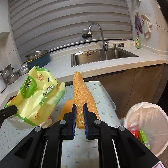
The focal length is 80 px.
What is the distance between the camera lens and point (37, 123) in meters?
0.121

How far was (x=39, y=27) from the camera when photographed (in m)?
0.688

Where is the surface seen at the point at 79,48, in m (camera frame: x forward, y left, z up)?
(0.893, 0.054, 0.429)

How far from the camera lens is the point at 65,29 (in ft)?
2.571

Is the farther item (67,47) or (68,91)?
(67,47)

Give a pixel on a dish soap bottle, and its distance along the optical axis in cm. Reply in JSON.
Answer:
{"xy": [137, 41], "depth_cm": 73.4}

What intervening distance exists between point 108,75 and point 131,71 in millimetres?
199

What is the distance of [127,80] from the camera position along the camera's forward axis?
0.540 m

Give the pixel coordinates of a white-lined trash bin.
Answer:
(149, 122)

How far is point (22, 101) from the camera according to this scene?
0.123 meters

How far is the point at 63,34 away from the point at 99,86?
2.632ft

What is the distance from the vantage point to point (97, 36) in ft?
2.920

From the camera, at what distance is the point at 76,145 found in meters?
0.193

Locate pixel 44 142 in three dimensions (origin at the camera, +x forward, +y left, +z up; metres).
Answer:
(0.057, 0.040, -0.059)

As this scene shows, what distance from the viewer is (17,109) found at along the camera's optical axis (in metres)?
0.110

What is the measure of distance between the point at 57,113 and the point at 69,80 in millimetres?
208

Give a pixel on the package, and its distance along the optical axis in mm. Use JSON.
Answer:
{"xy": [38, 95], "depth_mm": 145}

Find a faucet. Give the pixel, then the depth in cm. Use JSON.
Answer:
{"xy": [102, 37], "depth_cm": 74.4}

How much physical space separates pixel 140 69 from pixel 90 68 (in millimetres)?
400

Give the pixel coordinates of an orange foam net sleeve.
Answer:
[82,93]

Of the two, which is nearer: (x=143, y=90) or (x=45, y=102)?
(x=45, y=102)

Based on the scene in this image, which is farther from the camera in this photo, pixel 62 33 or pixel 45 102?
pixel 62 33

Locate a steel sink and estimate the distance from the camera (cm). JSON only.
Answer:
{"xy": [100, 56], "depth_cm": 89.7}
